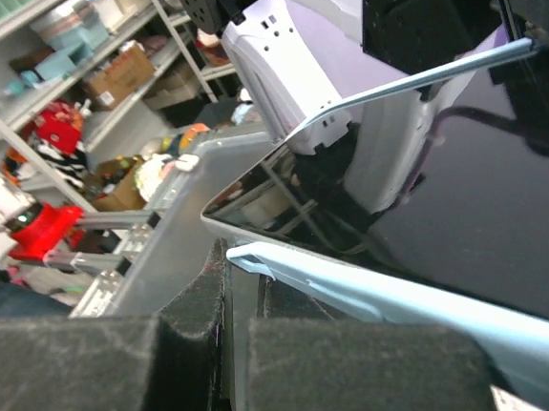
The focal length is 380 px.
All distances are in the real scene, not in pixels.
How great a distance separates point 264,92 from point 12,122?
1.747 m

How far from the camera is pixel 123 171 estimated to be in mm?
2166

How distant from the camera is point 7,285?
0.932 metres

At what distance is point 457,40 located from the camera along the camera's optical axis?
0.181m

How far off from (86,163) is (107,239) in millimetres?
1236

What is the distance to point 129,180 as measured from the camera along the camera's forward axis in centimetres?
207.5

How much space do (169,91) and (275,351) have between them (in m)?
2.725

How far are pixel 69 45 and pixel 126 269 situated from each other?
5.570 ft

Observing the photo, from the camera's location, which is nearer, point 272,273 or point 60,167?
point 272,273

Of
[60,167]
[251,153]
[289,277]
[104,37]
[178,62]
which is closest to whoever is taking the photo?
[289,277]

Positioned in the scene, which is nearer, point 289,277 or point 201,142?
point 289,277

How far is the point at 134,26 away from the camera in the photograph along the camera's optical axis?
84.95 inches

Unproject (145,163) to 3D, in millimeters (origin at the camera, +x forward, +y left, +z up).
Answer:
(2063, 715, 233)

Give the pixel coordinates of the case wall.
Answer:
(361,290)

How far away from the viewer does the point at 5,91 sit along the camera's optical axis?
1.930 metres

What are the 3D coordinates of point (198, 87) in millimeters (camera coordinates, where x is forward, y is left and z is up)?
(2563, 527, 816)

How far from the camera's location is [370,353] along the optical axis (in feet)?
0.105

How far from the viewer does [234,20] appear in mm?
363
